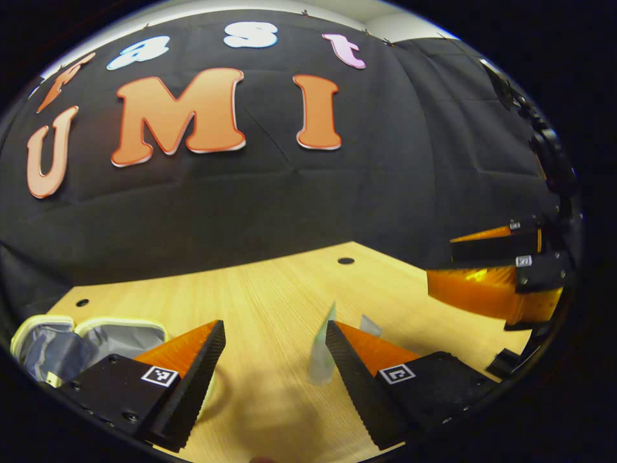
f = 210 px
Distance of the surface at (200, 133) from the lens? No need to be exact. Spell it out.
four hundred forty-six millimetres
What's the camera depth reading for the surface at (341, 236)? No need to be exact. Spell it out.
eight hundred two millimetres
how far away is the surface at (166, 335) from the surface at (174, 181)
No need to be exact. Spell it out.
four hundred forty-seven millimetres
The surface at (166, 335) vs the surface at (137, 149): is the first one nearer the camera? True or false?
true
